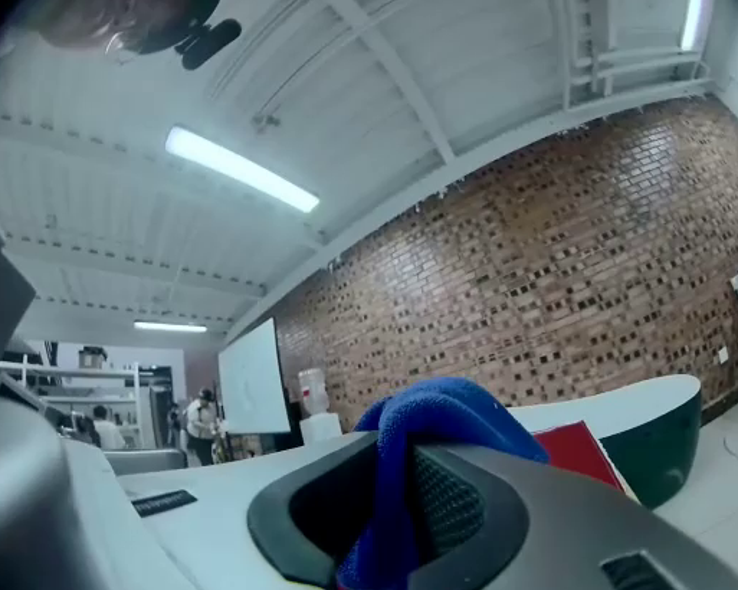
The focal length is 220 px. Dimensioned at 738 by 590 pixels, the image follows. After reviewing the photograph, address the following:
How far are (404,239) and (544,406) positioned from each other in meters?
1.94

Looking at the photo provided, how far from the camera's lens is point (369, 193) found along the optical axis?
2674mm

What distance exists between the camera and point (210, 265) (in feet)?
10.39

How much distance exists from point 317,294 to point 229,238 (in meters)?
1.48

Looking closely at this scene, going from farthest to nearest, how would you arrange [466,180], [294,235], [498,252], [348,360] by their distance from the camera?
1. [294,235]
2. [348,360]
3. [466,180]
4. [498,252]

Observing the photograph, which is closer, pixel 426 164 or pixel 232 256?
pixel 426 164

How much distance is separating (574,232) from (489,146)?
49.27 inches

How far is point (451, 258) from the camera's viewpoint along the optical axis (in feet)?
6.15

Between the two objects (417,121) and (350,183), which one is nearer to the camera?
(417,121)

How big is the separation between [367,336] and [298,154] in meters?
1.98

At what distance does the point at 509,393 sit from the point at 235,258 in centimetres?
387.1

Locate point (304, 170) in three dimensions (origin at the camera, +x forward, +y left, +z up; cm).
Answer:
(220.6, 70.3, 133.5)

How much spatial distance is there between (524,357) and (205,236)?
3.81 meters

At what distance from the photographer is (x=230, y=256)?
3.15 meters

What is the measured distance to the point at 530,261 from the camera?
1.45 metres

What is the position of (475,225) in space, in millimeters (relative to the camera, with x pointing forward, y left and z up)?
(1795, -932, 643)

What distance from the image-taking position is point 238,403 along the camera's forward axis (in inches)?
80.75

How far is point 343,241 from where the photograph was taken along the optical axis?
2825 millimetres

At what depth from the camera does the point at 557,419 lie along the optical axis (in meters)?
0.92

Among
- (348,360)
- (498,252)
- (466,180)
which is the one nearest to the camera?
(498,252)

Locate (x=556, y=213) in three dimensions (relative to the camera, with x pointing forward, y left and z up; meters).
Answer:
(1.380, -1.482, 0.709)

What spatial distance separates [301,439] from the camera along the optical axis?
2.01 metres

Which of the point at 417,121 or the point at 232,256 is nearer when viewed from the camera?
the point at 417,121
